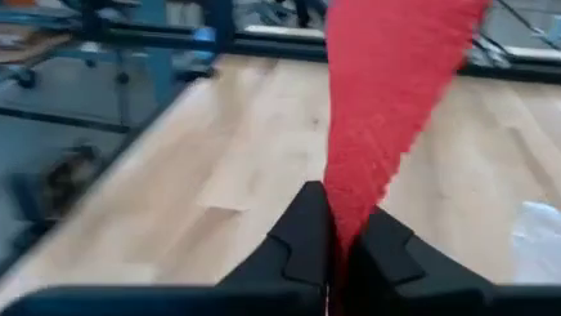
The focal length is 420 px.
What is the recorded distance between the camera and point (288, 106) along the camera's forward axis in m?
0.526

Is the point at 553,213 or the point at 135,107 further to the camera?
the point at 135,107

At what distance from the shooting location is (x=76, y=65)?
2673 mm

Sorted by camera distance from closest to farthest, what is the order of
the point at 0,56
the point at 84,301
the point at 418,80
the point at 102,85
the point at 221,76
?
1. the point at 84,301
2. the point at 418,80
3. the point at 221,76
4. the point at 0,56
5. the point at 102,85

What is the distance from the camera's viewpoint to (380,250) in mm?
69

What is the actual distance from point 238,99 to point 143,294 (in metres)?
0.515

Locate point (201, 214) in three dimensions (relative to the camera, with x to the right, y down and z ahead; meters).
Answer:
(-0.065, 0.046, 0.349)

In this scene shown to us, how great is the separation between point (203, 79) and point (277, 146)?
0.692 feet

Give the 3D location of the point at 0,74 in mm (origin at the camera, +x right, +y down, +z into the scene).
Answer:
(-1662, -498, 2451)

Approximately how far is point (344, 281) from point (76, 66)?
295.1 centimetres

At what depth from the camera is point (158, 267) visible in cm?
30.0

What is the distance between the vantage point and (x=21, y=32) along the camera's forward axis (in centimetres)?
174.1

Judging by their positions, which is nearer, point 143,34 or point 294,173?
point 294,173

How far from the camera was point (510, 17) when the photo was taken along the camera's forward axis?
384.7cm

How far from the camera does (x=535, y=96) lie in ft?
1.895

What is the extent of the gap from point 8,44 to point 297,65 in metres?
1.542

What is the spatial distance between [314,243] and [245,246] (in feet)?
0.834

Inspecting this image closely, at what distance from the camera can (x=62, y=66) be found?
264.3cm

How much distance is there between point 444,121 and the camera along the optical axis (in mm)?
503

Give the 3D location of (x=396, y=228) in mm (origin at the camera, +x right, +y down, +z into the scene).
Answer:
(22, 13, 78)

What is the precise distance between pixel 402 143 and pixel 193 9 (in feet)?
6.021

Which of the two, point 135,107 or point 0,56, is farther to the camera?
point 135,107

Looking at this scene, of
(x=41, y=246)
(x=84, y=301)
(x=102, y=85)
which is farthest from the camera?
(x=102, y=85)
